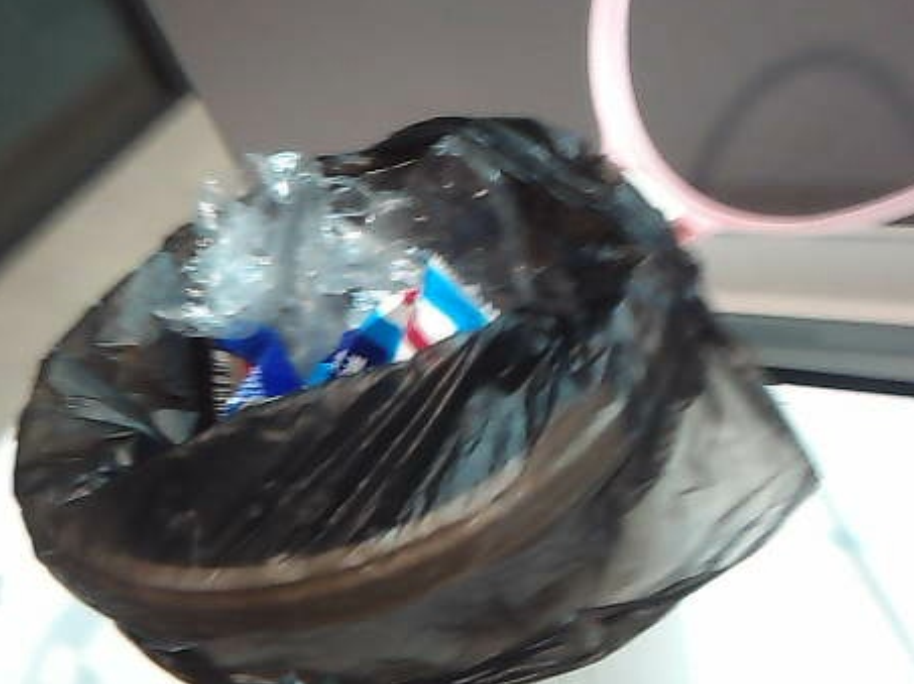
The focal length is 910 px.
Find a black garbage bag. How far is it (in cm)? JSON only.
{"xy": [452, 523], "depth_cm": 24.4}
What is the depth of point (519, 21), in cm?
64.4
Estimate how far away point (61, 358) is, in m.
0.360
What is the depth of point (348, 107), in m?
0.778
